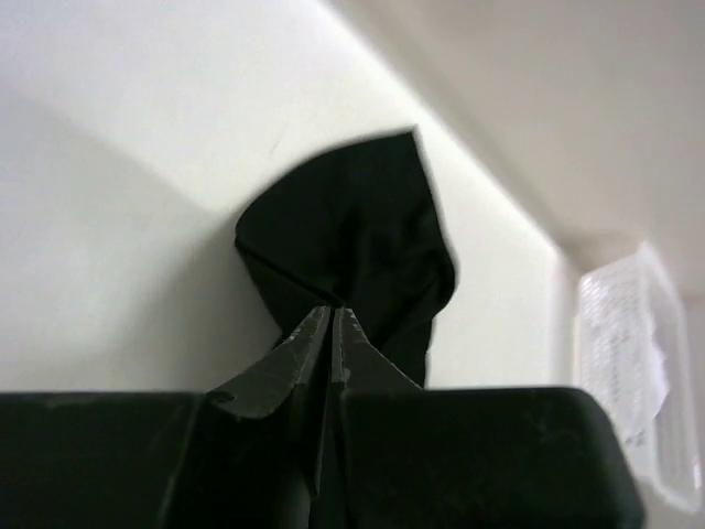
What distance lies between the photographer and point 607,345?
0.705 m

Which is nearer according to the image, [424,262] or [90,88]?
[90,88]

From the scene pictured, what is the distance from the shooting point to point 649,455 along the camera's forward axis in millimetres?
618

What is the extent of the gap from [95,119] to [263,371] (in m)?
0.230

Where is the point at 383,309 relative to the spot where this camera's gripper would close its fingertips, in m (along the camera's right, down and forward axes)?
(0.039, 0.017, 0.223)

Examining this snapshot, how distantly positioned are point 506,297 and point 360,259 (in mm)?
263

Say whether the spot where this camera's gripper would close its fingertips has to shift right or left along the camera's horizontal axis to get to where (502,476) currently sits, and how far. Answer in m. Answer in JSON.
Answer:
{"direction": "right", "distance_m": 0.016}

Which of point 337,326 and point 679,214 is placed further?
point 679,214

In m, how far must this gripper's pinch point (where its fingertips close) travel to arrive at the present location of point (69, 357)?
0.157

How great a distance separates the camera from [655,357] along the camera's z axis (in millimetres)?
717

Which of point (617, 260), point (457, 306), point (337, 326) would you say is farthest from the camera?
point (617, 260)

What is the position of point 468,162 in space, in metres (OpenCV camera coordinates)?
(0.153, -0.133, 0.526)

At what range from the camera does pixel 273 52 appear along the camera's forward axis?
1.127 ft

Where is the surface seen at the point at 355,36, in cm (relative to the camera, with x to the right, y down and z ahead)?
(1.1, -22.8, 41.6)

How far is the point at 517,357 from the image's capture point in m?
0.531

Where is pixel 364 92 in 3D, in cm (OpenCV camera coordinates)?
(1.9, -17.2, 41.2)

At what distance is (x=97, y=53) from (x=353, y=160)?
0.662 feet

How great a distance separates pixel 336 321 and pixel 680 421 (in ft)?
2.613

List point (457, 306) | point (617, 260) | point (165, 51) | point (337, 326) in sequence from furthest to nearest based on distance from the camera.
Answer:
point (617, 260) > point (457, 306) > point (165, 51) > point (337, 326)

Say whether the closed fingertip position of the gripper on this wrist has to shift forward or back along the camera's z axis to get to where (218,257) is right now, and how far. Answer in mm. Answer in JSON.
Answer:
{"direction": "forward", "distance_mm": 135}

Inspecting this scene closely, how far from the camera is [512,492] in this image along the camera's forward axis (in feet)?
0.095

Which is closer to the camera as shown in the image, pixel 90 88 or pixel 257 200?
pixel 90 88

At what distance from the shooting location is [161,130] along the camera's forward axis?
272 millimetres

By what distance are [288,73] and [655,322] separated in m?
0.765

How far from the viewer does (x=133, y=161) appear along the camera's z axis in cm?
25.7

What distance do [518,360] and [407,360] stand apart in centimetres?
22.2

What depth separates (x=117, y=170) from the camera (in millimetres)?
250
